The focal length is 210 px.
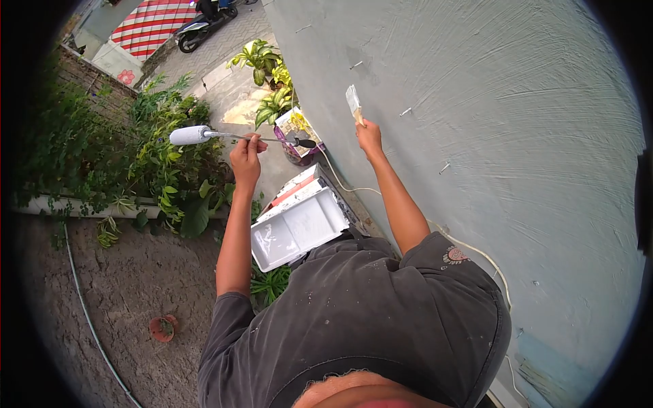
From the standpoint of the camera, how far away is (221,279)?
1.319 ft

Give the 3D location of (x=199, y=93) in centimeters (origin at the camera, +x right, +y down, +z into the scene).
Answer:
(-257.7, -211.2, 305.7)

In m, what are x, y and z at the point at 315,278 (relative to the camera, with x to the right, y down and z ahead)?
(-0.029, 0.132, 0.345)

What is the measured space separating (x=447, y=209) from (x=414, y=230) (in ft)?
0.835

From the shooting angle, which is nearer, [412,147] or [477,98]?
[477,98]

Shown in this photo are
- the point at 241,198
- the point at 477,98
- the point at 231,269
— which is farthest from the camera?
the point at 241,198

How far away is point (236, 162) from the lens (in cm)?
43.1

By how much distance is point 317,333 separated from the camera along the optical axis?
8.15 inches

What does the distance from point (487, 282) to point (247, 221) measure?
48.5cm

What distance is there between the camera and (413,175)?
2.387ft

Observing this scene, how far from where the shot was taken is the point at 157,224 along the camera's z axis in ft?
4.453

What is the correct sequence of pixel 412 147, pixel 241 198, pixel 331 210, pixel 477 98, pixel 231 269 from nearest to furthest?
pixel 477 98 → pixel 231 269 → pixel 241 198 → pixel 412 147 → pixel 331 210

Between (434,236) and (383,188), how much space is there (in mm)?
188

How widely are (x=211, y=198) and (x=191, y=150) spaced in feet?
1.922

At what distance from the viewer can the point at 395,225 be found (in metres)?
0.489

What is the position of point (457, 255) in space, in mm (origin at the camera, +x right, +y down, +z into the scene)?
(201, 86, 285)

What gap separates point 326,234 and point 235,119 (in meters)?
2.837

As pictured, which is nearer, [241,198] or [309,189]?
[241,198]

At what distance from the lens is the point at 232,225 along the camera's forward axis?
44.3 centimetres

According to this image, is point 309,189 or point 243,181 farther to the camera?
point 309,189

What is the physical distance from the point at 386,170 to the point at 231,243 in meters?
0.404

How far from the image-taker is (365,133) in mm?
531

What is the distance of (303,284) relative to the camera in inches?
13.01
